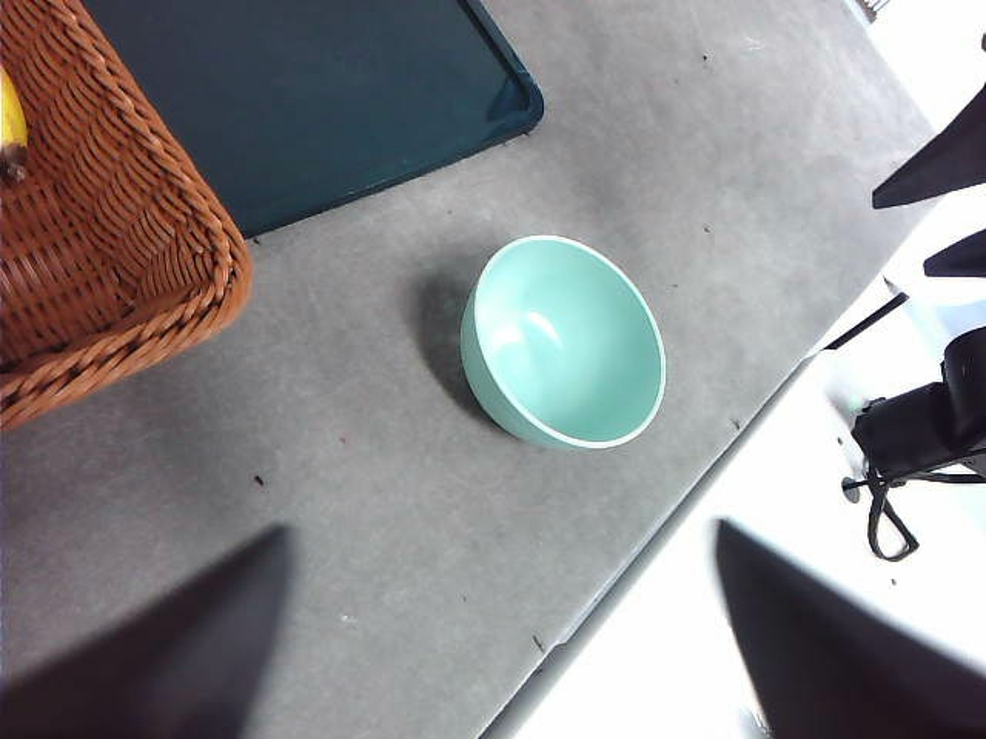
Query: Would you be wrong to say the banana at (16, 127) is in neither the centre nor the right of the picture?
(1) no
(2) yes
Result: (1)
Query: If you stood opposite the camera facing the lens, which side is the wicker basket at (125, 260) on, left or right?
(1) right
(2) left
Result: (1)
